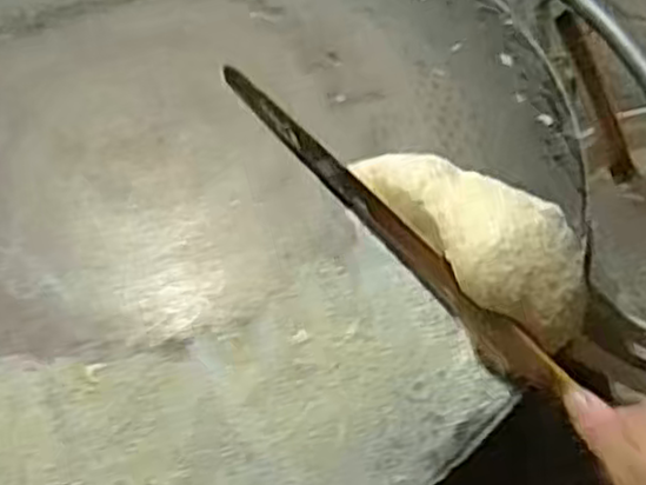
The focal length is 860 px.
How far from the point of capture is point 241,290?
1.819 ft

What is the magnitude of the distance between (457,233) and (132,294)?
0.21 m

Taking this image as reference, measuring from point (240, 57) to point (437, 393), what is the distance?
32.4 cm

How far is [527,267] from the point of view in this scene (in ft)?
1.61

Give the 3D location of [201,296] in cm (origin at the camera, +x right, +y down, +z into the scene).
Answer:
(-7.9, 3.6, 55.2)

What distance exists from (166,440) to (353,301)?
0.15 metres

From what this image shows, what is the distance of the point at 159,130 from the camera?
0.63 meters

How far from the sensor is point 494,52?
692mm

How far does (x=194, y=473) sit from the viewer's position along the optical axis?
1.578 ft

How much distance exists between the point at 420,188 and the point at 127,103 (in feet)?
0.82

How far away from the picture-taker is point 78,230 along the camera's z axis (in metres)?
0.58

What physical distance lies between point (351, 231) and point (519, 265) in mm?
131

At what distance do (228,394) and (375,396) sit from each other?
0.291 ft

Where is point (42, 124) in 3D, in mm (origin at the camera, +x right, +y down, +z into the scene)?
(-209, -87, 643)

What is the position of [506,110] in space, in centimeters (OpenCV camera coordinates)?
(13.7, -9.8, 65.4)

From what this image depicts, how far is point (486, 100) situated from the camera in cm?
65.9

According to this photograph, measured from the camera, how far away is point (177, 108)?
0.65 m

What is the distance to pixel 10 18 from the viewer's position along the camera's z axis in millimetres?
718
